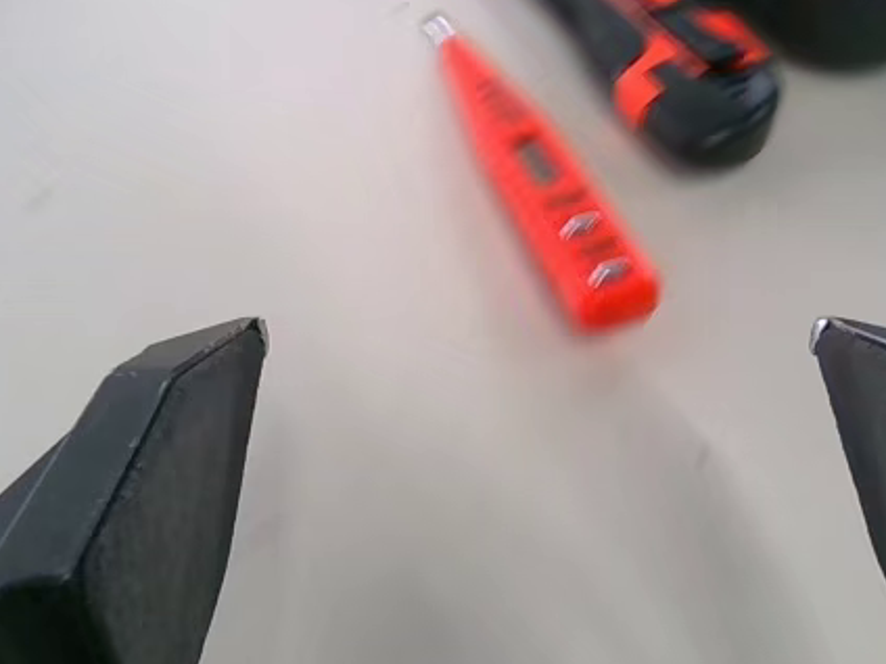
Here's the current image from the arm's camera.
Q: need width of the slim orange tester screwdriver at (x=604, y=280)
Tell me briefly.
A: Looks like 1.7 centimetres.
